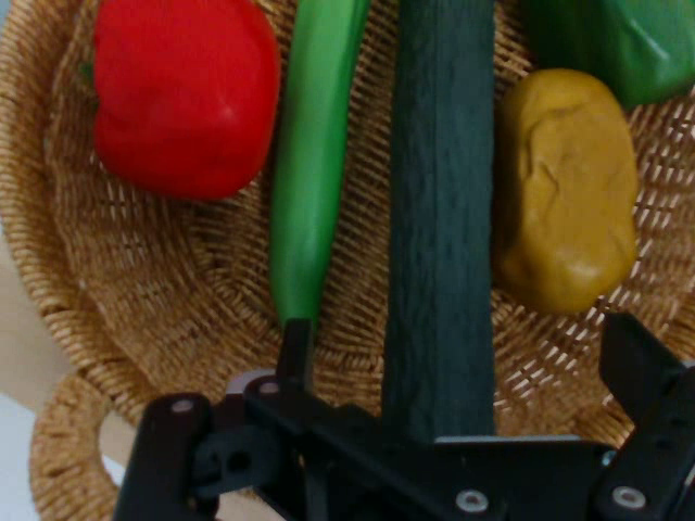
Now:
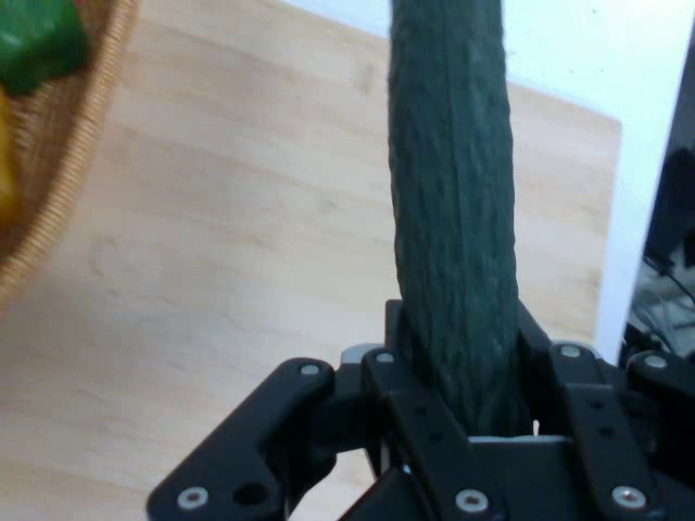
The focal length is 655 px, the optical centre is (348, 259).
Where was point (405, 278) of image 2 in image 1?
moved
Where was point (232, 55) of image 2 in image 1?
out of view
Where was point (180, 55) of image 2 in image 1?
out of view
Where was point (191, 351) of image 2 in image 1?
out of view
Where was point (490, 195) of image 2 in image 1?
moved
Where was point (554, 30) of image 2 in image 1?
out of view
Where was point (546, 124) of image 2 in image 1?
out of view
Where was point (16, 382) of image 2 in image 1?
hidden
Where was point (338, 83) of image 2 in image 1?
out of view
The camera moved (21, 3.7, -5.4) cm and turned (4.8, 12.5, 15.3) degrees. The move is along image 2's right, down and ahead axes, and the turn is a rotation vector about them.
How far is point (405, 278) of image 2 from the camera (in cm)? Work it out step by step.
In image 1: it moved, so can't triangulate
Estimated depth ≈ 16.7 cm
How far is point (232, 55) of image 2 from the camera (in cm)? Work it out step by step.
In image 1: out of view, so can't triangulate
Estimated depth ≈ 41.6 cm
